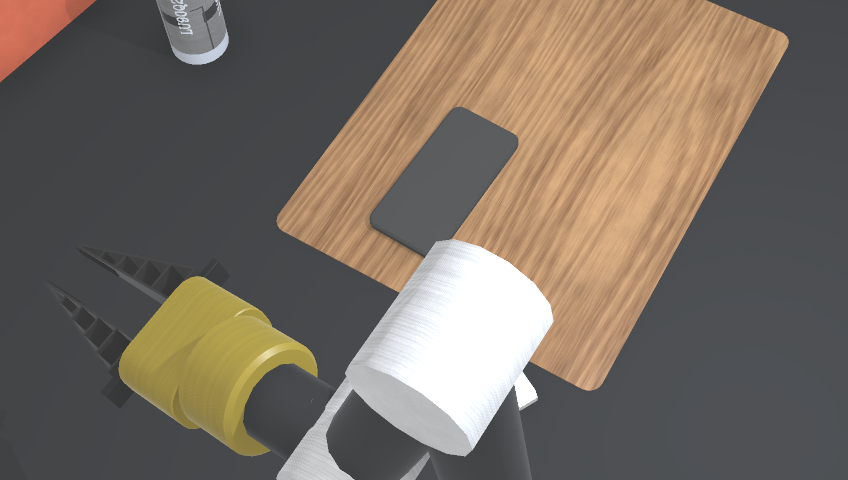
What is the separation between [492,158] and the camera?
3.310 ft

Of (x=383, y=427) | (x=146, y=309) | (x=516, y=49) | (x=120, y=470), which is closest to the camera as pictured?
(x=383, y=427)

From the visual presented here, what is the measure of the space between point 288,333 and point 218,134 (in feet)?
0.676

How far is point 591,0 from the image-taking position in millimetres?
1101

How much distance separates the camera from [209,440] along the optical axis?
2.957ft

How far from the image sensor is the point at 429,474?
0.886 meters

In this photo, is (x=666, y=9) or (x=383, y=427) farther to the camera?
(x=666, y=9)

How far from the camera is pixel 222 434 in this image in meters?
0.666

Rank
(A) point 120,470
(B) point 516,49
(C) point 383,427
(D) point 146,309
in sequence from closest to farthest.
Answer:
(C) point 383,427
(A) point 120,470
(D) point 146,309
(B) point 516,49

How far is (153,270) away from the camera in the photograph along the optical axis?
2.545 ft

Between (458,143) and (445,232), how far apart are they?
89 mm

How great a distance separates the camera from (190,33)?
3.389ft

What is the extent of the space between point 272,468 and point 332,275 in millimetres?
169

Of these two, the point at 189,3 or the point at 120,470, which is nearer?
the point at 120,470

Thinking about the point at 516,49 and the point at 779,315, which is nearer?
the point at 779,315

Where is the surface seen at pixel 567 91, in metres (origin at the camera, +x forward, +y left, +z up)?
(1.052, -0.129, 0.134)

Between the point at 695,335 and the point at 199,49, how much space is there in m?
0.502

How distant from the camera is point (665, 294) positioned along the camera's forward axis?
0.955 m

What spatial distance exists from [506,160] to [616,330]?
17.9 centimetres

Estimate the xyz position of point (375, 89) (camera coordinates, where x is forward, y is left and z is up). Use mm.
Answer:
(1055, 44, 136)

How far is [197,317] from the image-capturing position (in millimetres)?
710

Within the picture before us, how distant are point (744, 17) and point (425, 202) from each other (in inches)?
14.15

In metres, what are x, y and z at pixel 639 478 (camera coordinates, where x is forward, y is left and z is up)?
(0.882, -0.163, -0.180)
